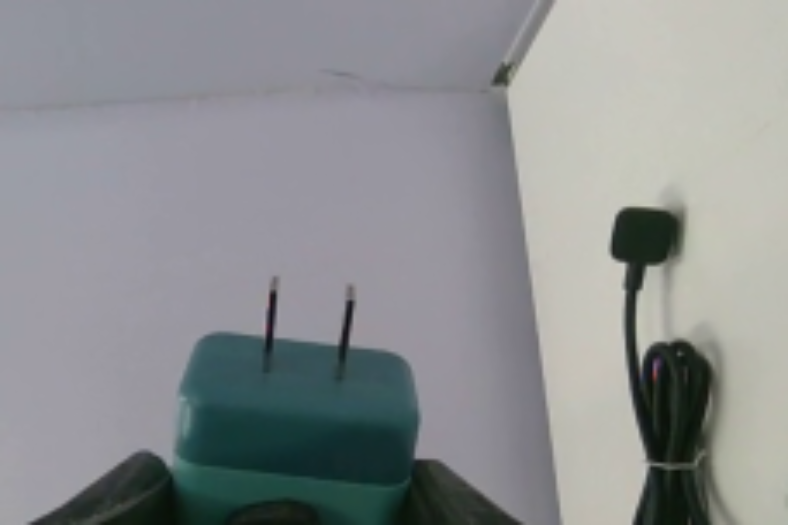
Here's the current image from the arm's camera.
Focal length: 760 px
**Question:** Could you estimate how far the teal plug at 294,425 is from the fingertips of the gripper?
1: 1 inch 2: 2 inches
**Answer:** 1

